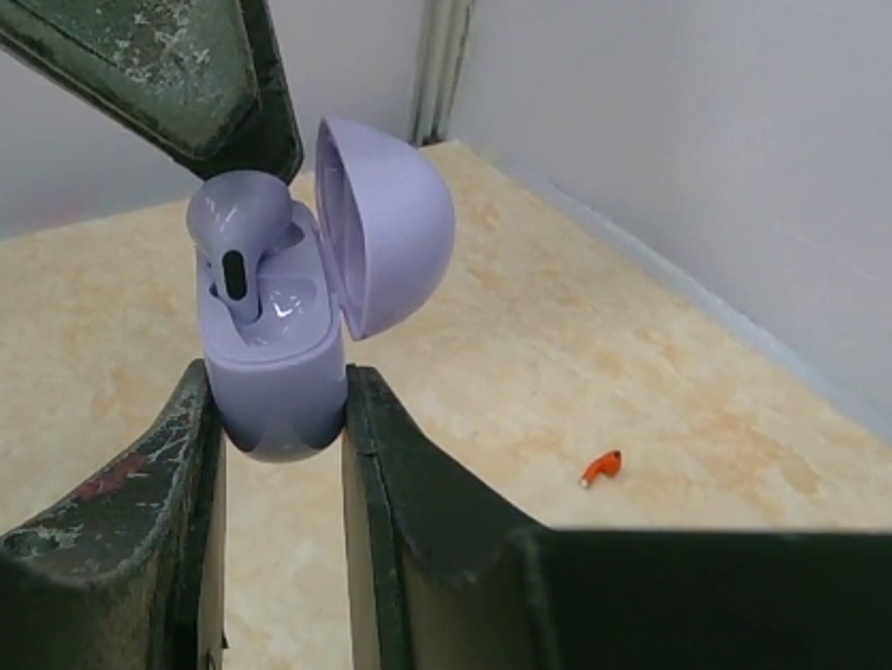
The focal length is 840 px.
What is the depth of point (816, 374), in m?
0.611
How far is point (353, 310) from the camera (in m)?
0.116
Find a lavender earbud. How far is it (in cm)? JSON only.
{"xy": [240, 214], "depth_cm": 12.3}
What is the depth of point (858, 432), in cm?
56.6
